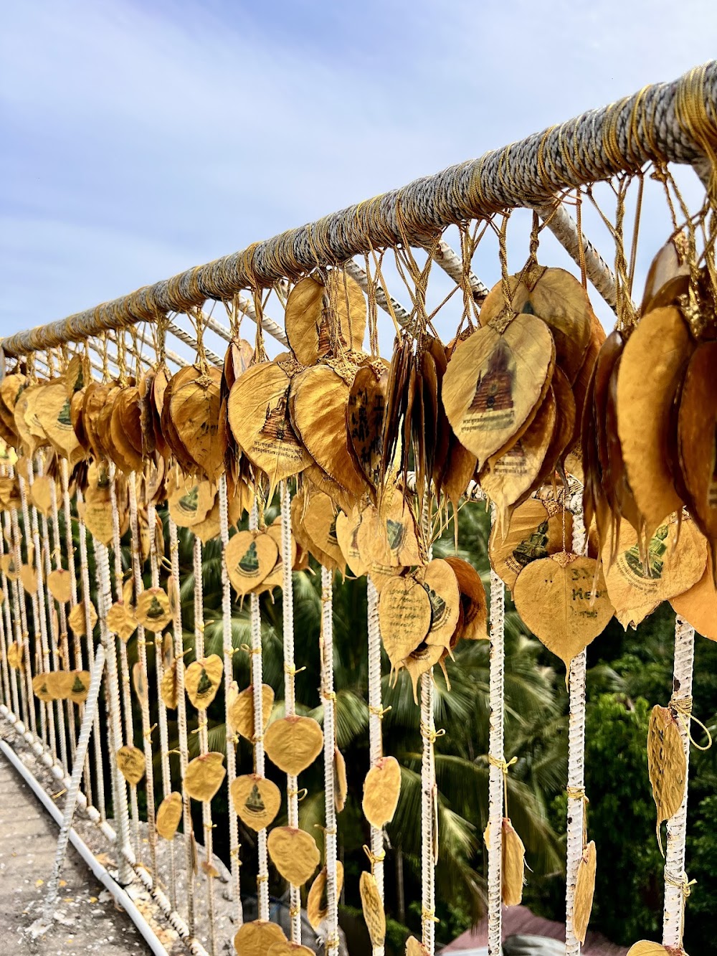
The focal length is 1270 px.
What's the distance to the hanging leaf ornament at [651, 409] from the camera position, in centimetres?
71.5 centimetres
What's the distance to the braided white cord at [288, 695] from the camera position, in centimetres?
132.6 centimetres
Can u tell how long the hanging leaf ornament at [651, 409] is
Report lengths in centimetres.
12.8 centimetres
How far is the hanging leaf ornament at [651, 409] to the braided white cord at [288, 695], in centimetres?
70.8 centimetres
